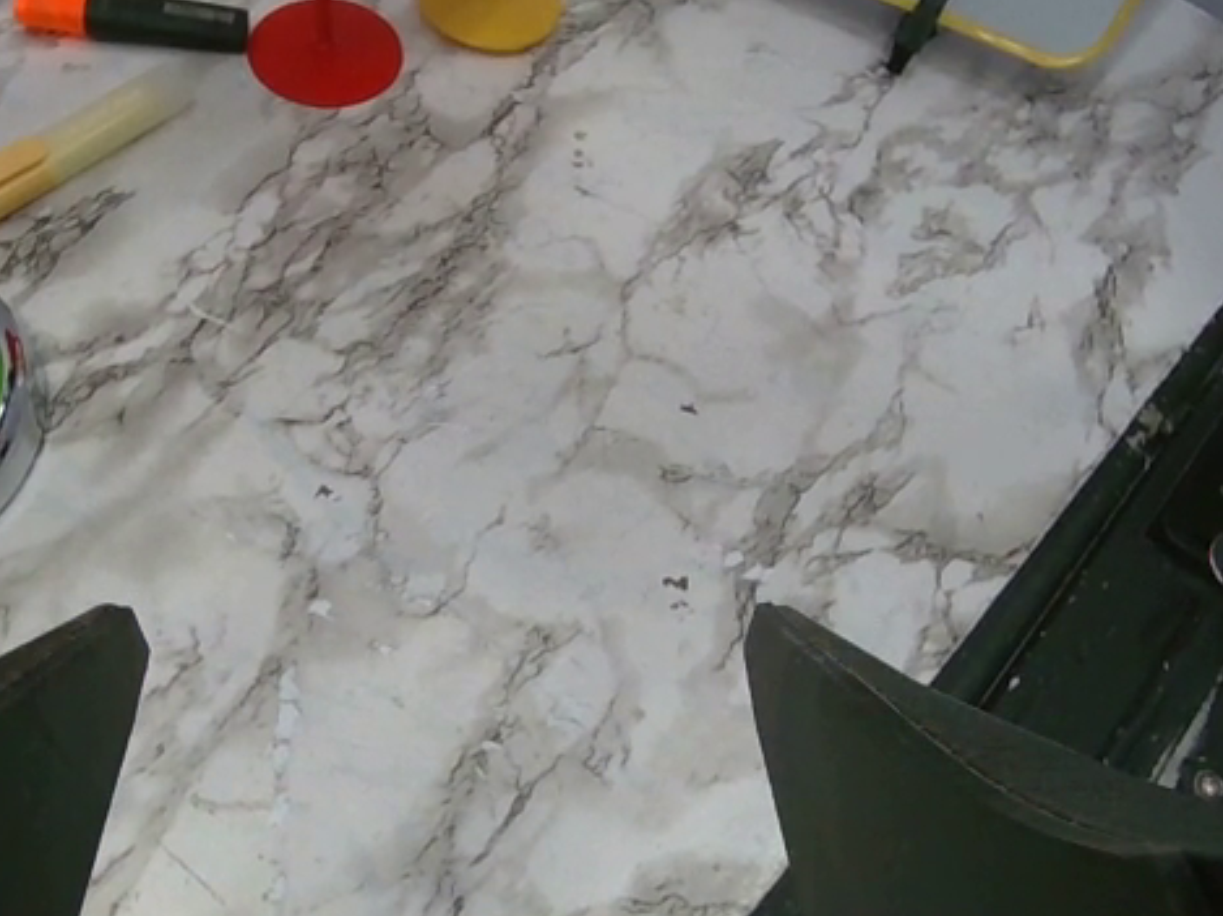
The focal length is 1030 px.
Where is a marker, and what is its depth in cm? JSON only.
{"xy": [61, 9], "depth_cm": 47.1}
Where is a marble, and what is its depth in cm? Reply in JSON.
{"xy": [496, 374], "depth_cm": 42.1}
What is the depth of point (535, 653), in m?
0.368
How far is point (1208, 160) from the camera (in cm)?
53.6
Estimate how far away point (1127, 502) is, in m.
0.429
